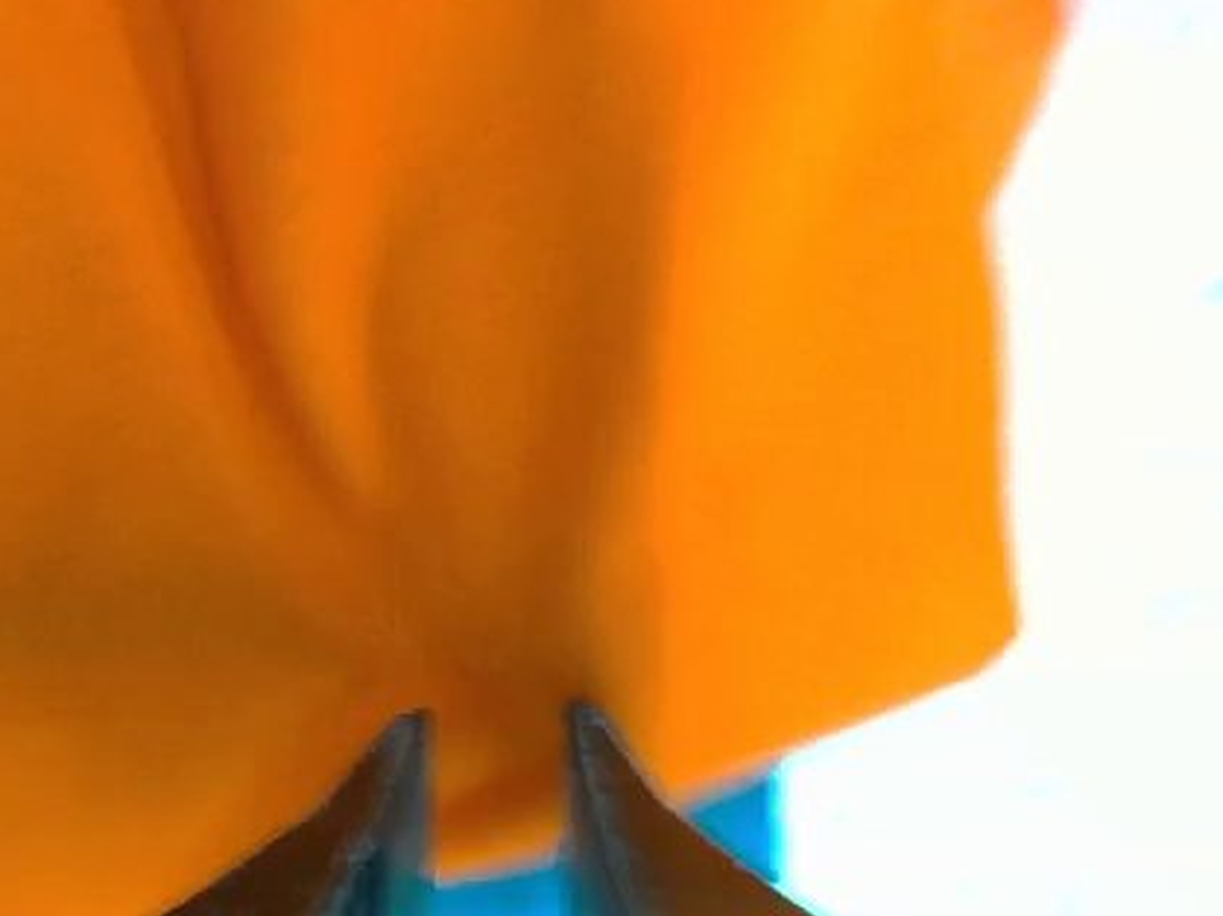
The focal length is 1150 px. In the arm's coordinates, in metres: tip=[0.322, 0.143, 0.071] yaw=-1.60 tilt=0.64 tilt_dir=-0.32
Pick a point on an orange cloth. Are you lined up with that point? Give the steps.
Orange cloth: pixel (153, 338)
Spot straight below the gripper: (462, 676)
Error right in the image ≈ -0.041 m
Error up in the image ≈ 0.049 m
Image right, in the arm's axes = (cos(yaw), sin(yaw)) = (cos(-1.60), sin(-1.60)) = (-0.029, -1.000)
Image up, in the arm's axes = (-sin(yaw), cos(yaw)) = (1.000, -0.029)
Move = error right × image right + error up × image up = -0.041 × (-0.029, -1.000) + 0.049 × (1.000, -0.029) = (0.050, 0.040) m
Goal = tip + move = (0.322, 0.143) + (0.050, 0.040) = (0.372, 0.183) m
Distance to move = √(0.050² + 0.040²) = 0.064 m
Lined up (within 0.02 m)? 0.064 ≥ 0.02, so no
